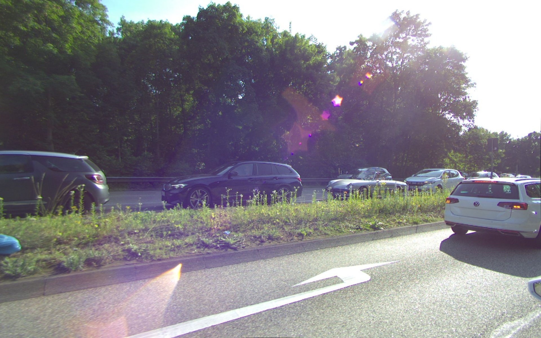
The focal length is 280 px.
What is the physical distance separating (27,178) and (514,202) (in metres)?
9.92

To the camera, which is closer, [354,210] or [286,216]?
[286,216]

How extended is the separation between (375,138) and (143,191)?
2594 centimetres

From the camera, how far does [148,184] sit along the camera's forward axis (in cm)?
1884

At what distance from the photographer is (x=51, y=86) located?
15.6 meters

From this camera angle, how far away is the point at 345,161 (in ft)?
98.4

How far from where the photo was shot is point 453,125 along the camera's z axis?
37489mm

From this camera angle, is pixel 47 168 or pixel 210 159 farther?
pixel 210 159

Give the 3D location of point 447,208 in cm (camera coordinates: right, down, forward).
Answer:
(386, 79, 614)

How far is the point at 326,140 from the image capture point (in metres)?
24.8

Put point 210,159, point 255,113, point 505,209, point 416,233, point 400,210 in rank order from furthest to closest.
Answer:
point 210,159
point 255,113
point 400,210
point 416,233
point 505,209

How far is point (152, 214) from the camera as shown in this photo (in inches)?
224

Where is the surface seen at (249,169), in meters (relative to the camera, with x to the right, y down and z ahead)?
(-0.75, -0.05, 9.15)

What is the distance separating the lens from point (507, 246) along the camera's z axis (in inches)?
227

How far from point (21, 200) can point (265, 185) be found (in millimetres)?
5916

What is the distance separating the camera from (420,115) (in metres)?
31.3

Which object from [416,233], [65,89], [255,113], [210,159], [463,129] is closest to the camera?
[416,233]

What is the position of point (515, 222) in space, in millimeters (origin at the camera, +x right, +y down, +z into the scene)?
(4716, 954, 5391)

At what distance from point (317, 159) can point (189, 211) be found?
22.7m

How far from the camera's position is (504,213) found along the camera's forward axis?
5.37m

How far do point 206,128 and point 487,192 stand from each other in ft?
67.5

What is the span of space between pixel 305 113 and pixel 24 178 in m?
23.9

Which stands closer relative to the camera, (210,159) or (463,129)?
(210,159)
